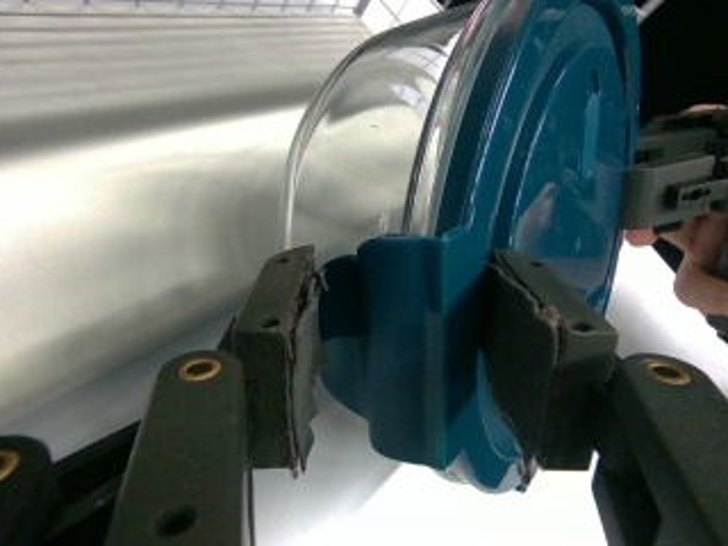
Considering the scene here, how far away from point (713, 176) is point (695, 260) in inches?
3.19

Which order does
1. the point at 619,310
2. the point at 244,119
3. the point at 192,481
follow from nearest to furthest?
1. the point at 192,481
2. the point at 244,119
3. the point at 619,310

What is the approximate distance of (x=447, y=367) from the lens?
0.096 meters

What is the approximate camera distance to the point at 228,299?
0.187 metres

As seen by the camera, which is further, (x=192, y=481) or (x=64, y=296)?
(x=64, y=296)

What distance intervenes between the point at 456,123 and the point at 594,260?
0.366 ft

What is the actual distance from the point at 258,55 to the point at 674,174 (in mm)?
216

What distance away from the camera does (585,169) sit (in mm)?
162

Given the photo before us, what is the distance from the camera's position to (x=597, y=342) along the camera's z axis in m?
0.070

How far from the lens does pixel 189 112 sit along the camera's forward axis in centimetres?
22.5

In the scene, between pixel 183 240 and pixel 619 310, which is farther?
pixel 619 310

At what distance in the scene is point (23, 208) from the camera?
0.529 ft

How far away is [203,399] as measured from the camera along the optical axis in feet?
0.205

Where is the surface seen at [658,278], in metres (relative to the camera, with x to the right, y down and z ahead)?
(0.269, 0.005, 0.452)

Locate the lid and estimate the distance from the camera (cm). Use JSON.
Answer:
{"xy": [558, 137], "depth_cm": 13.4}

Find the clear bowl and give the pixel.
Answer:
[365,126]

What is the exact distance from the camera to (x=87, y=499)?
59mm

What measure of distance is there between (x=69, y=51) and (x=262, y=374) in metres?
0.202

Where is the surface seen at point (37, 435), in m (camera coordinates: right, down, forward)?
(-0.089, 0.044, 0.132)
